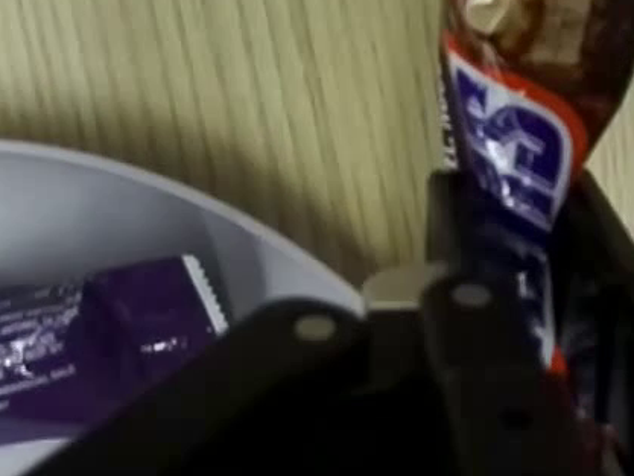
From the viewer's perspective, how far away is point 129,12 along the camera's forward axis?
0.792 ft

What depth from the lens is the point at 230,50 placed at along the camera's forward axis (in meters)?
0.241

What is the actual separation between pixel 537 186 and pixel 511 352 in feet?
0.142

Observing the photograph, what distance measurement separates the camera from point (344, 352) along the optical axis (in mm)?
119

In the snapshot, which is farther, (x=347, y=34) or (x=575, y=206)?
(x=347, y=34)

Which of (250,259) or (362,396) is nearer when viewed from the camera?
(362,396)

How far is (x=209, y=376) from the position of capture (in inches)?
4.48

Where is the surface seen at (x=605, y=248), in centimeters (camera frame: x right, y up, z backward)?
(3.6, -0.1, -14.0)

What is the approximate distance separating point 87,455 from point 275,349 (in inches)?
0.97

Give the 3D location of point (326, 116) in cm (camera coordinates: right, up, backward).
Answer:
(0.2, 2.7, -24.2)

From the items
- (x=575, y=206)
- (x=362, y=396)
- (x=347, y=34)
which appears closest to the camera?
(x=362, y=396)

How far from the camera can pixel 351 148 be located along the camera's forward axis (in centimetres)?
24.3

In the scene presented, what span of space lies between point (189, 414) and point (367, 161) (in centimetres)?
14.1

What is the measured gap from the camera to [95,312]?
22.8cm

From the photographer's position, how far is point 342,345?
120 millimetres

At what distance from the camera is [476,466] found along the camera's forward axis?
9.2 cm

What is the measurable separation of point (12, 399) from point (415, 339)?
13.3cm

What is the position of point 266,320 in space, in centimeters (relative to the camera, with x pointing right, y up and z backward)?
(-0.6, -0.9, -12.4)

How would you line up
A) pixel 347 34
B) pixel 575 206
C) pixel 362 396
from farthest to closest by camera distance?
1. pixel 347 34
2. pixel 575 206
3. pixel 362 396

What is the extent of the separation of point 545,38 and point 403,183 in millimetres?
104

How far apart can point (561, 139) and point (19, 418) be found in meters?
0.142

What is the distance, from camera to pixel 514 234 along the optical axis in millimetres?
151

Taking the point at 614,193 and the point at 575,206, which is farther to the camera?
the point at 614,193
